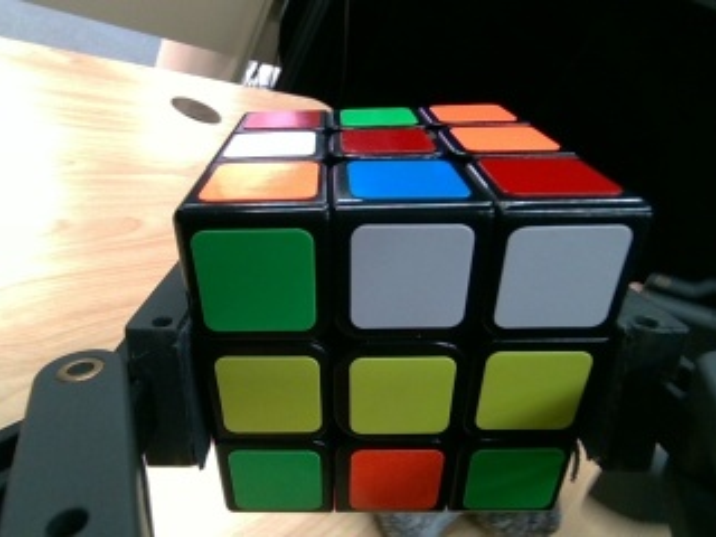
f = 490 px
viewer distance to the scrambled multicoloured plastic puzzle cube: 68 millimetres.
width of the scrambled multicoloured plastic puzzle cube in scene: 64 millimetres.
